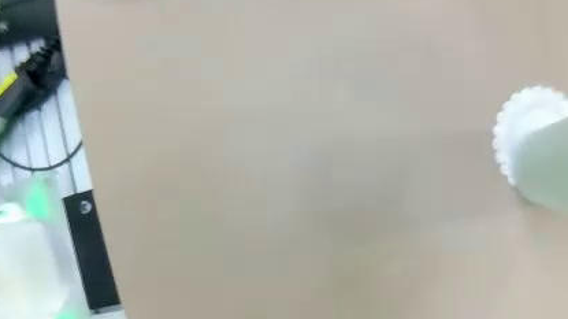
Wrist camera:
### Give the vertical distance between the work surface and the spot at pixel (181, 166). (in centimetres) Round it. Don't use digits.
Zero centimetres

